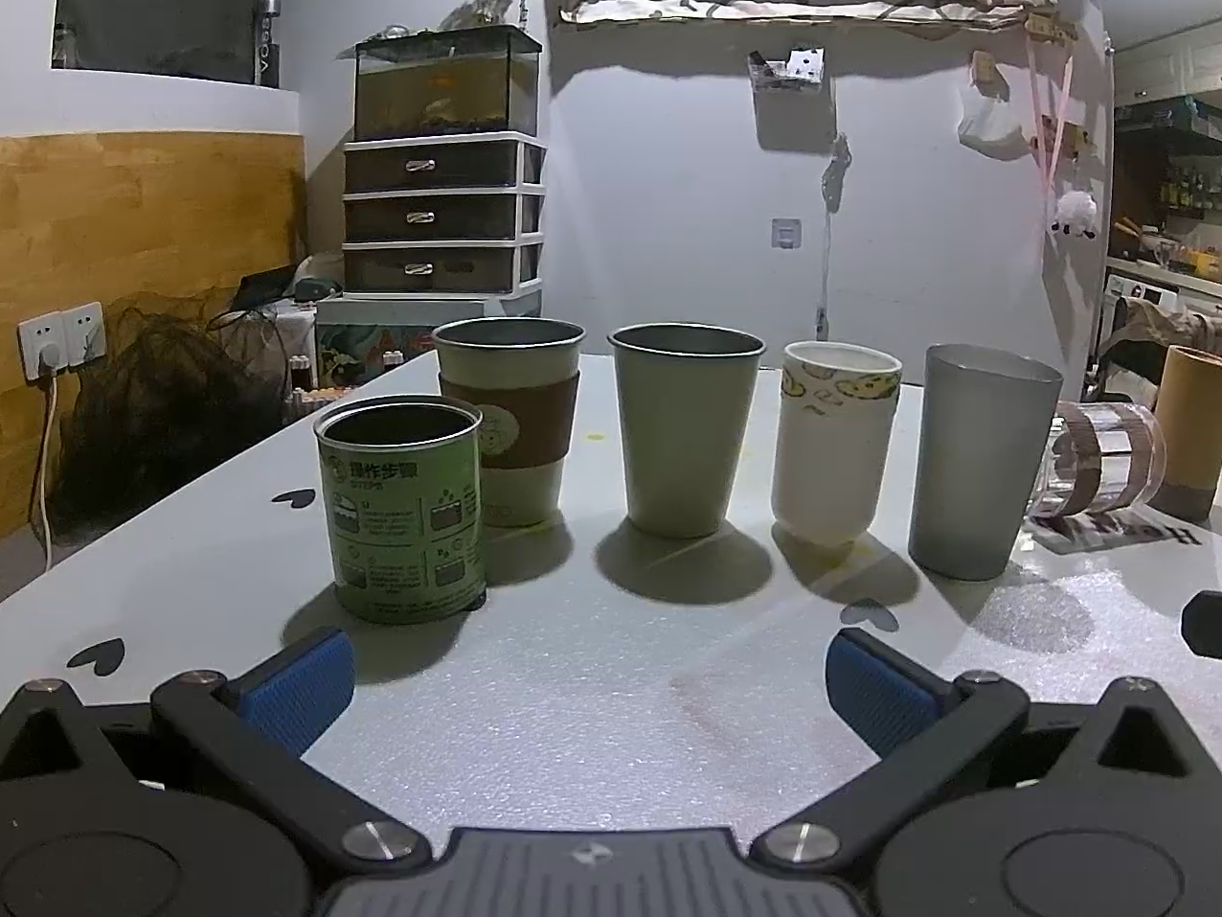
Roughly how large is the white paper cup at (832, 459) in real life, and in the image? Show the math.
Actual size ≈ 11.1 cm
Edges: (823, 548), (845, 345)
Size in the image = √((845 - 823)² + (548 - 345)²) = 204 px
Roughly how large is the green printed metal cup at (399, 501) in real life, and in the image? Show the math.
Actual size ≈ 10.4 cm
Edges: (397, 397), (403, 623)
Size in the image = √((403 - 397)² + (623 - 397)²) = 226 px
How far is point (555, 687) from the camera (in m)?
0.268
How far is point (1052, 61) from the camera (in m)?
0.974
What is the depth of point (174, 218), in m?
1.039
